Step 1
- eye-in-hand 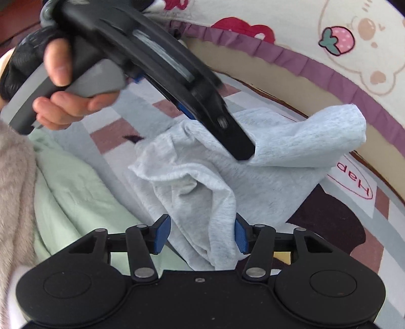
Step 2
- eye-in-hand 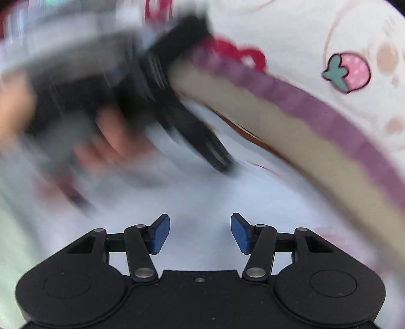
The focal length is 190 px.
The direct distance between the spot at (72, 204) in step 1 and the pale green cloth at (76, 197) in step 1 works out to 0.4 inches.
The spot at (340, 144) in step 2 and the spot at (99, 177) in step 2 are 13.9 inches apart.
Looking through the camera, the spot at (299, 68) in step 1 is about 12.2 inches away.
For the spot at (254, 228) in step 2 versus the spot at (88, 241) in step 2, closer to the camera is the spot at (88, 241) in step 2.
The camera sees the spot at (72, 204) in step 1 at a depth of 6.6 inches.
